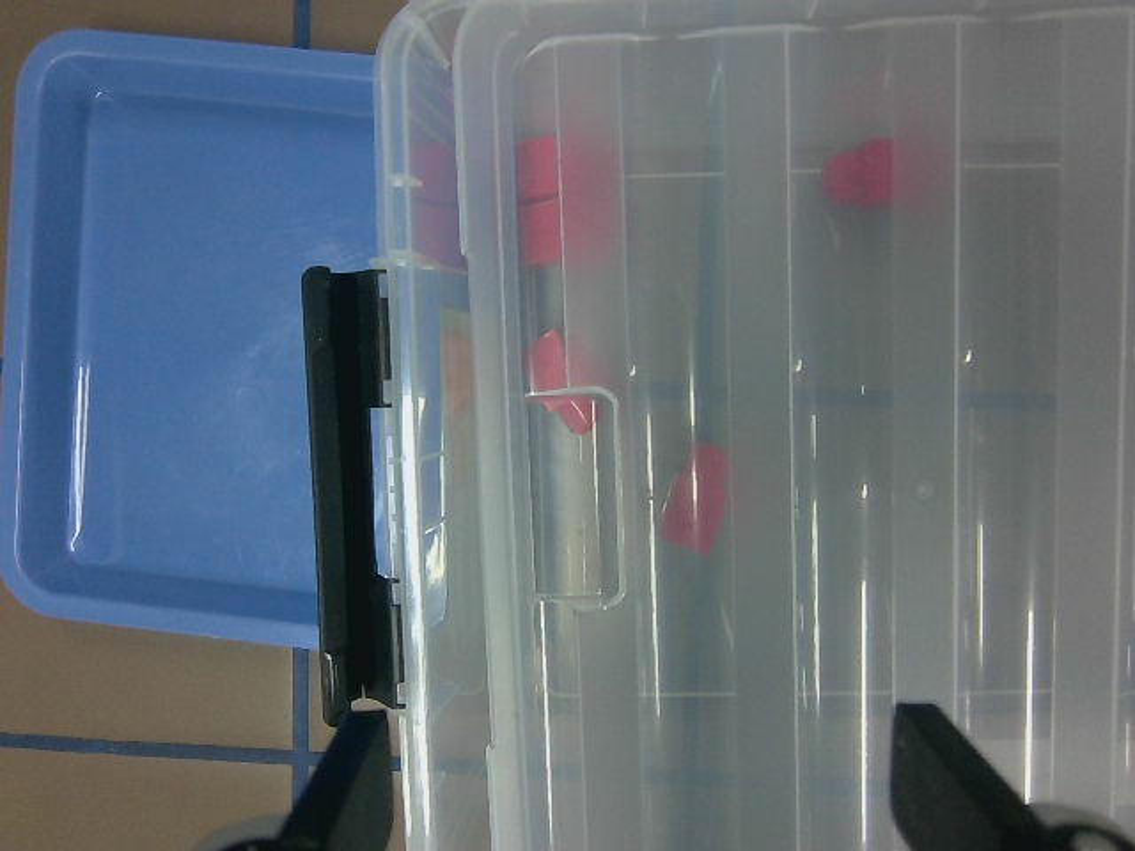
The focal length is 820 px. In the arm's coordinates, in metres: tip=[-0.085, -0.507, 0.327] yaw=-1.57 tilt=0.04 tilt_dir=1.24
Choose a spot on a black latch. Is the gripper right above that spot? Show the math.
Black latch: pixel (344, 309)
Where the gripper would land: (614, 474)
Offset right in the image ~ -0.104 m
Offset up in the image ~ 0.090 m
Image right, in the arm's axes = (cos(yaw), sin(yaw)) = (cos(-1.57), sin(-1.57)) = (0.001, -1.000)
Image up, in the arm's axes = (-sin(yaw), cos(yaw)) = (1.000, 0.001)
Move = offset right * image right + offset up * image up = -0.104 * (0.001, -1.000) + 0.090 * (1.000, 0.001) = (0.090, 0.104) m
Target = tip + move = (-0.085, -0.507) + (0.090, 0.104) = (0.005, -0.403) m
Distance to move = sqrt(0.090**2 + 0.104**2) = 0.138 m
Lined up (within 0.02 m)? 0.138 >= 0.02, so no
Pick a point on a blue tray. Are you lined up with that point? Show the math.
Blue tray: pixel (190, 172)
Where the gripper would land: (614, 474)
Offset right in the image ~ -0.244 m
Offset up in the image ~ 0.179 m
Image right, in the arm's axes = (cos(yaw), sin(yaw)) = (cos(-1.57), sin(-1.57)) = (0.001, -1.000)
Image up, in the arm's axes = (-sin(yaw), cos(yaw)) = (1.000, 0.001)
Move = offset right * image right + offset up * image up = -0.244 * (0.001, -1.000) + 0.179 * (1.000, 0.001) = (0.179, 0.244) m
Target = tip + move = (-0.085, -0.507) + (0.179, 0.244) = (0.094, -0.263) m
Distance to move = sqrt(0.179**2 + 0.244**2) = 0.303 m
Lined up (within 0.02 m)? 0.303 >= 0.02, so no
